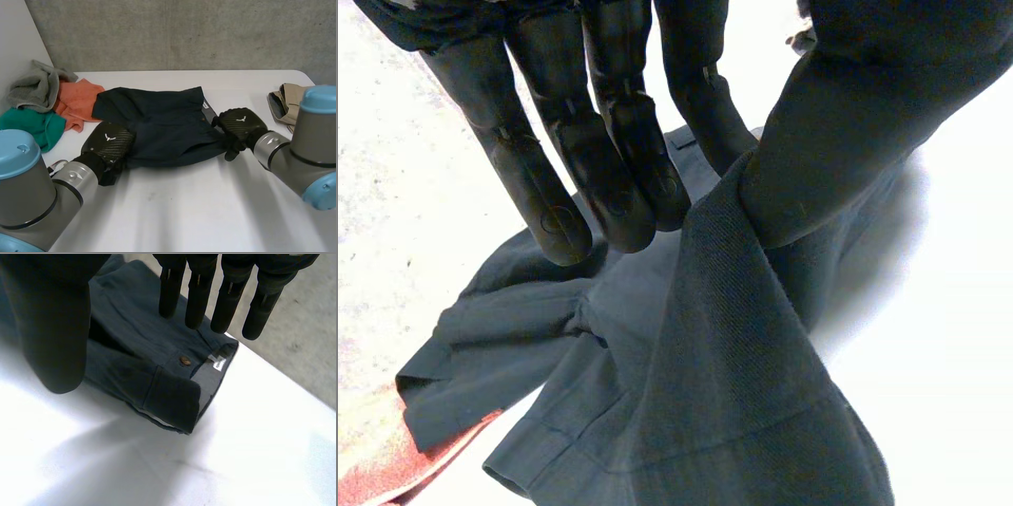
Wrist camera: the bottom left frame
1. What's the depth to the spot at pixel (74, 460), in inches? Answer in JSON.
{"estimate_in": 6.4}
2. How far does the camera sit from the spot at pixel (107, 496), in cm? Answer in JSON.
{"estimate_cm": 15.4}
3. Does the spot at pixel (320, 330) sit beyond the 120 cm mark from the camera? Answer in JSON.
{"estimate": false}
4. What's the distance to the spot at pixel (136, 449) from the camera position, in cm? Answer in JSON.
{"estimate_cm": 18.9}
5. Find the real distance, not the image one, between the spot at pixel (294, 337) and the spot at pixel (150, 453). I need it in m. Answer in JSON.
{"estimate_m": 0.535}
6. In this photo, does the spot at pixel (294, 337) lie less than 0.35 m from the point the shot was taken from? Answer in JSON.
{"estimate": false}
